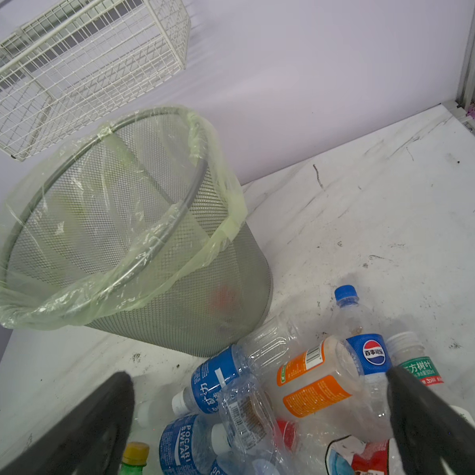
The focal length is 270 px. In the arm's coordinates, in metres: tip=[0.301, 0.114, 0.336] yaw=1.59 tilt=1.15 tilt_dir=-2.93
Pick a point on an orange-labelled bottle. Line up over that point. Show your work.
Orange-labelled bottle: at (313, 382)
Spot straight below the gripper: (355, 423)
Offset right in the image ≈ -0.029 m
Offset up in the image ≈ 0.033 m
Image right, in the arm's axes = (cos(yaw), sin(yaw)) = (cos(1.59), sin(1.59)) = (-0.019, 1.000)
Image up, in the arm's axes = (-sin(yaw), cos(yaw)) = (-1.000, -0.019)
Move = offset right × image right + offset up × image up = -0.029 × (-0.019, 1.000) + 0.033 × (-1.000, -0.019) = (-0.032, -0.030) m
New position = tip + move = (0.301, 0.114) + (-0.032, -0.030) = (0.269, 0.084) m
Length of the move = √((-0.032)² + (-0.030)²) = 0.044 m
Lined up to begin with (within 0.02 m)? 0.044 ≥ 0.02, so no
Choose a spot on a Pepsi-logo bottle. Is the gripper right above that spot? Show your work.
Pepsi-logo bottle: at (370, 353)
Spot straight below the gripper: (355, 423)
Offset right in the image ≈ 0.034 m
Offset up in the image ≈ 0.062 m
Image right, in the arm's axes = (cos(yaw), sin(yaw)) = (cos(1.59), sin(1.59)) = (-0.019, 1.000)
Image up, in the arm's axes = (-sin(yaw), cos(yaw)) = (-1.000, -0.019)
Move = offset right × image right + offset up × image up = 0.034 × (-0.019, 1.000) + 0.062 × (-1.000, -0.019) = (-0.063, 0.033) m
New position = tip + move = (0.301, 0.114) + (-0.063, 0.033) = (0.238, 0.147) m
Length of the move = √((-0.063)² + 0.033²) = 0.071 m
Lined up (within 0.02 m)? 0.071 ≥ 0.02, so no
